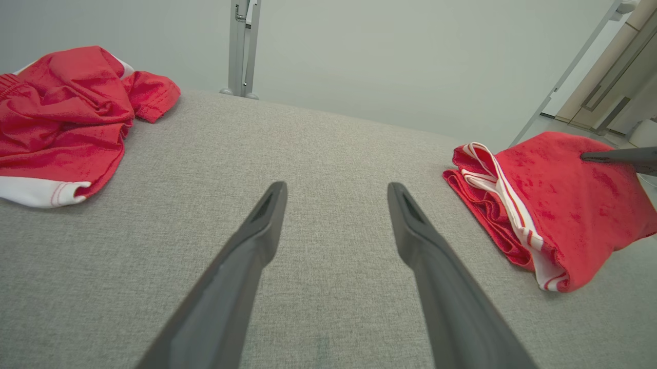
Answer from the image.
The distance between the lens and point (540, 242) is 0.23 meters.
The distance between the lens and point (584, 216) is 0.26 meters.
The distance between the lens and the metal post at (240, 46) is 0.61 meters.
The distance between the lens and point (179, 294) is 0.15 meters.
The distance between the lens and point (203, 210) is 0.19 meters.
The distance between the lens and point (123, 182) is 0.20 meters.
